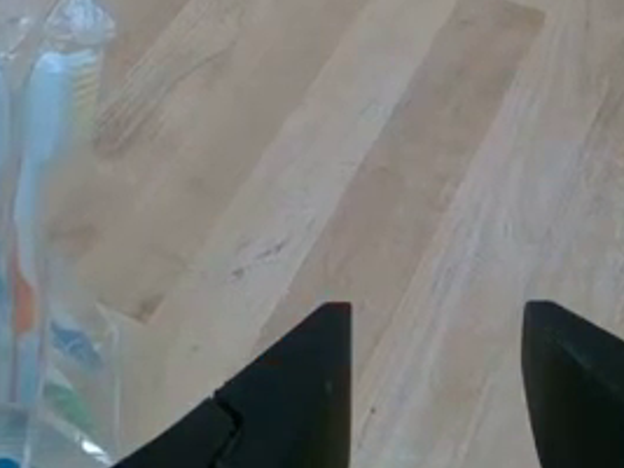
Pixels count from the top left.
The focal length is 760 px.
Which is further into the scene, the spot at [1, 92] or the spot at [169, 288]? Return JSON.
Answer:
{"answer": "spot at [169, 288]"}
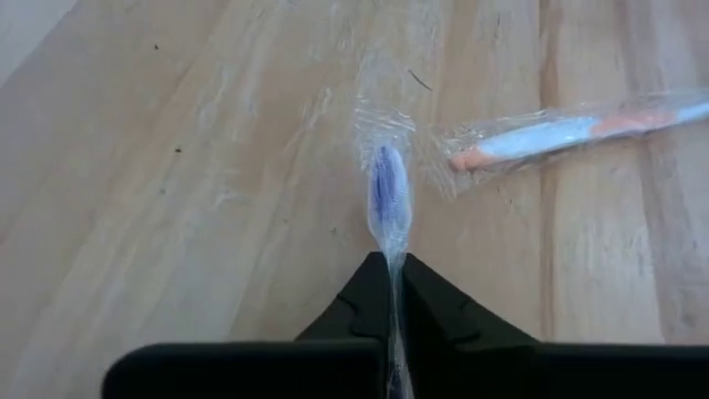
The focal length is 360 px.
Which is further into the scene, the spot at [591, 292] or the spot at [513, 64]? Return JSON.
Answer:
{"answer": "spot at [513, 64]"}
